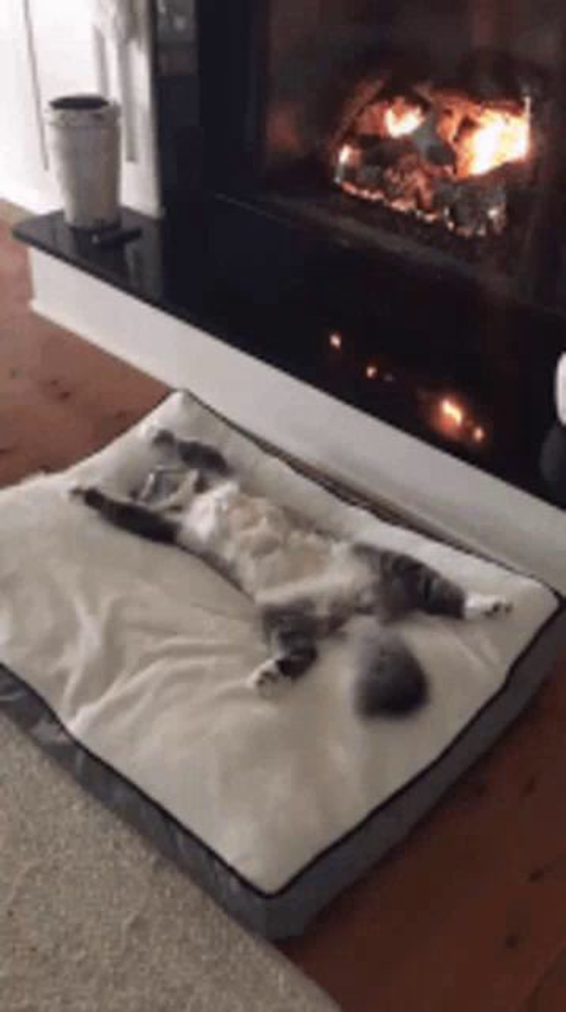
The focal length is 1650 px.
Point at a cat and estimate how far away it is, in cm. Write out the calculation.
Position in the image: (290, 573)
Edge pixels: (75, 487), (426, 677)
Span in the image = sqrt((426 - 75)^2 + (677 - 487)^2) = 399 px
Actual span: about 55.0 cm
Depth = focal length * actual span / span in the image = 1650 * 55.0 / 399 = 227.4 cm
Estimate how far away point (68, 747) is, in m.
2.084
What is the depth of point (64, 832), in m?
2.058
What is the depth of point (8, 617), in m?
2.203
